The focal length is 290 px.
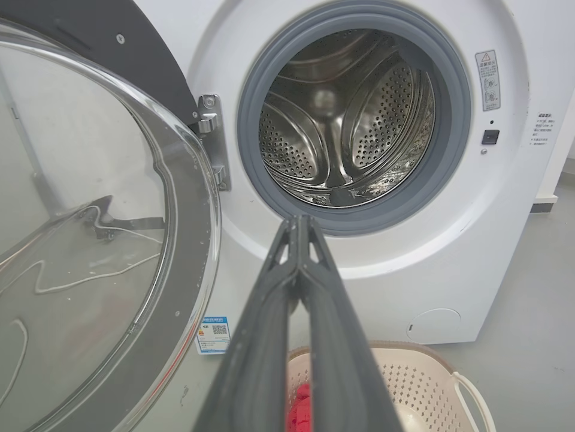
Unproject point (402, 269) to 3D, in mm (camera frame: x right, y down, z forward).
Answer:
(205, 96, 520)

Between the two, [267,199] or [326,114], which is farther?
[326,114]

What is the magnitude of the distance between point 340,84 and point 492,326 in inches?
28.26

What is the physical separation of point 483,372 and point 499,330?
144mm

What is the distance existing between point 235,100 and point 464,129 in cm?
33.6

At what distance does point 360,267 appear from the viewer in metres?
0.53

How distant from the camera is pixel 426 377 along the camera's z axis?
0.49 m

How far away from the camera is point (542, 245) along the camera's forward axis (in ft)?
3.14

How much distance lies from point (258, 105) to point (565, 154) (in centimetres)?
126.2

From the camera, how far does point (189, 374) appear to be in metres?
0.64

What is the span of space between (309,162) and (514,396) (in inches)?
27.59

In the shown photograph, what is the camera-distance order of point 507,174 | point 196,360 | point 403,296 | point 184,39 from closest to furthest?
point 184,39 < point 507,174 < point 403,296 < point 196,360

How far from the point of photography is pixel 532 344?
25.45 inches

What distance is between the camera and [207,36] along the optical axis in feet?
1.19

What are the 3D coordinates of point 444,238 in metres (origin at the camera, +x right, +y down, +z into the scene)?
(0.272, 0.039, 0.497)

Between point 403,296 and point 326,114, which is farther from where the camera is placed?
point 326,114

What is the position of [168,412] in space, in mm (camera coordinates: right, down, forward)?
(-229, 377, 577)

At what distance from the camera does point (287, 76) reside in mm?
713

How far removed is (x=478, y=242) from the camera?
0.49 metres

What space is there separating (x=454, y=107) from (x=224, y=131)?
332 mm

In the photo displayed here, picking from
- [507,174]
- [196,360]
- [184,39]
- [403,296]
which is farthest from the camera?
[196,360]

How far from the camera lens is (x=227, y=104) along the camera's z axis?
1.344 feet

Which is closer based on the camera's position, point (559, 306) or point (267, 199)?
point (267, 199)
